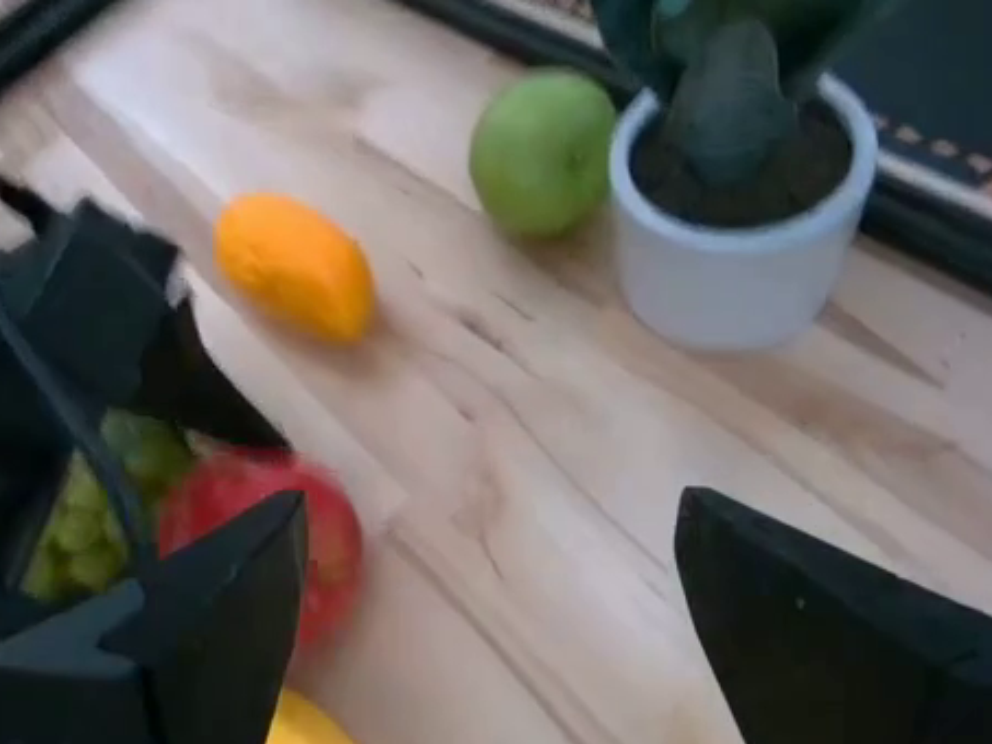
If you nudge a selection box from the orange-yellow fruit at 287,254 to the green apple on this image using arrow keys, do you press left or right?
Right.

To move the green apple onto the spot of the orange-yellow fruit at 287,254 by the shortest path, which way does it go in the image, left or right?
Left.

